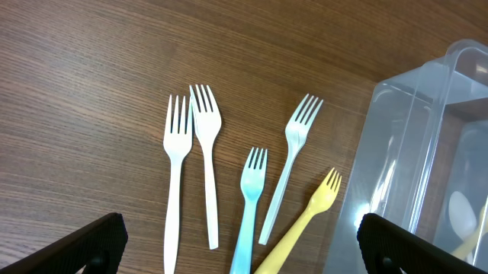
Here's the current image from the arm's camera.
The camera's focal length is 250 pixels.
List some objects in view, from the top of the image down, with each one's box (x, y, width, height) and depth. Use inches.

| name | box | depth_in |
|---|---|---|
| clear plastic bin | [324, 40, 164, 233] | 8.0 |
| white plastic fork | [190, 84, 32, 166] | 9.7 |
| white plastic fork | [258, 94, 65, 151] | 10.7 |
| white plastic fork | [163, 95, 30, 179] | 9.5 |
| blue plastic fork | [230, 148, 38, 126] | 10.1 |
| yellow plastic utensil | [255, 168, 87, 106] | 10.7 |
| white plastic spoon | [448, 191, 29, 73] | 13.0 |
| yellow plastic utensil | [451, 206, 37, 54] | 12.9 |

